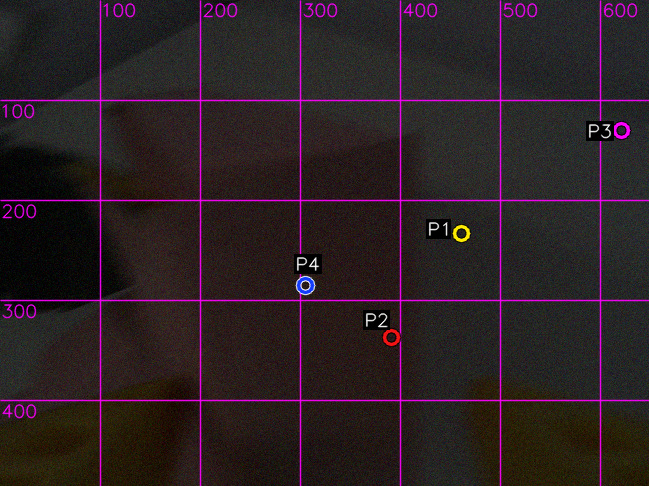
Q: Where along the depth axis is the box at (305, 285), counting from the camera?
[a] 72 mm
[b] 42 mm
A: [a] 72 mm
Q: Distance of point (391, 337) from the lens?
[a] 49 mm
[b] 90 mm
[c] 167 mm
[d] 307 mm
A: [b] 90 mm
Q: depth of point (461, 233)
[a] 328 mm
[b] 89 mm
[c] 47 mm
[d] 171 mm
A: [a] 328 mm
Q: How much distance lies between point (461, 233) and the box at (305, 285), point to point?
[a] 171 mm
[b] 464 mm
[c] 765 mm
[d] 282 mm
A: [d] 282 mm
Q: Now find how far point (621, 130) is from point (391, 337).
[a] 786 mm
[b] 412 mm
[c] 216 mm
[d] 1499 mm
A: [b] 412 mm
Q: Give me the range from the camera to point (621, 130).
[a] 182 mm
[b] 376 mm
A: [b] 376 mm
